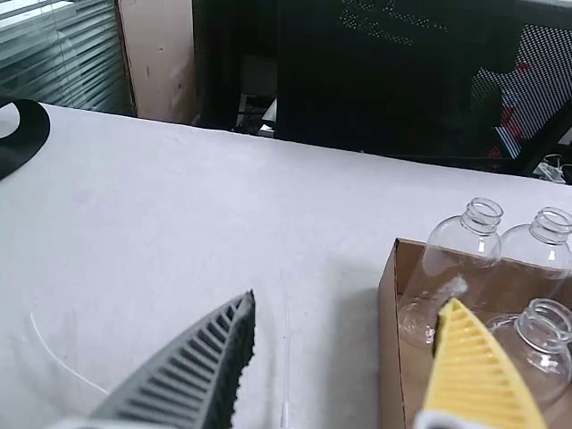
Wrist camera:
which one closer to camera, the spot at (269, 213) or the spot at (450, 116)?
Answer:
the spot at (269, 213)
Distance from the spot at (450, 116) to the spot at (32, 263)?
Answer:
63.3 centimetres
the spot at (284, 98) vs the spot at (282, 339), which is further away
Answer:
the spot at (284, 98)
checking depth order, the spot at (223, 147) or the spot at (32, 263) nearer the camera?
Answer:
the spot at (32, 263)
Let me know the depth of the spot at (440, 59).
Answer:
61.5 centimetres
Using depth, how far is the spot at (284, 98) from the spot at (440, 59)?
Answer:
25.4 centimetres
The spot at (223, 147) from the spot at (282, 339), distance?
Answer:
31.4 centimetres
